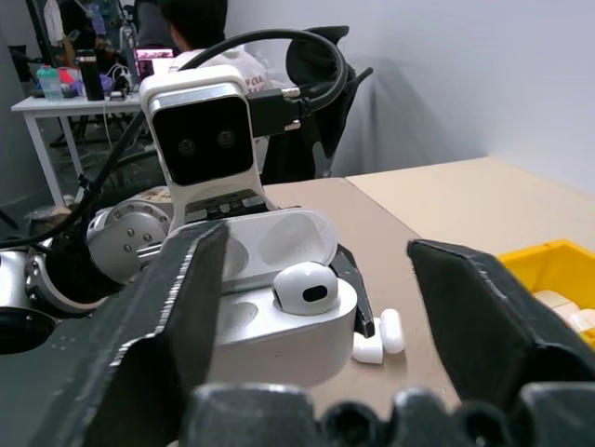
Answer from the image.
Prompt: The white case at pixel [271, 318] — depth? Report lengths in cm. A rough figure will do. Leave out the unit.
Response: 10

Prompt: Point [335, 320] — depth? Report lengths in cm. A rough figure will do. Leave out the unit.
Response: 10

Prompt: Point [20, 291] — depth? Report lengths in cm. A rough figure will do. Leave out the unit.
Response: 26

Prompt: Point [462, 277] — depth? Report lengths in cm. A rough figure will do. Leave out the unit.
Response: 8

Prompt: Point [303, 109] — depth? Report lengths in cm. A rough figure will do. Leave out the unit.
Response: 18

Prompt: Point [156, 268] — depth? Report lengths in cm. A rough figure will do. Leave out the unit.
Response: 7

